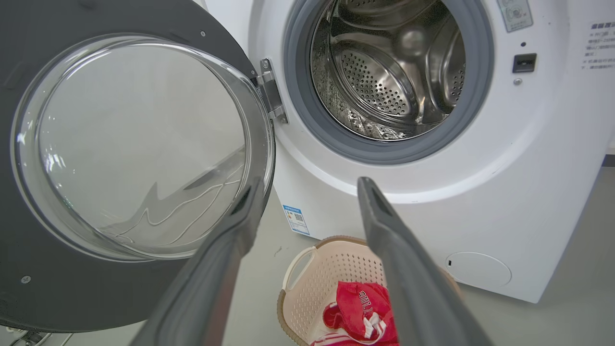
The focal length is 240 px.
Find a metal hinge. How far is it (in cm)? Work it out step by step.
Pixel: (265, 80)
Edge pixels: (260, 65), (276, 118)
Span in pixels = √((276 - 260)² + (118 - 65)²) = 55 px
Real span ≈ 11.4 cm
Distance from the camera = focal length × real span / span in pixels = 240 × 11.4 / 55 = 49.7 cm
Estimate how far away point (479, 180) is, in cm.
38.1
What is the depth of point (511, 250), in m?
0.415
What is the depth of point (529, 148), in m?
0.316
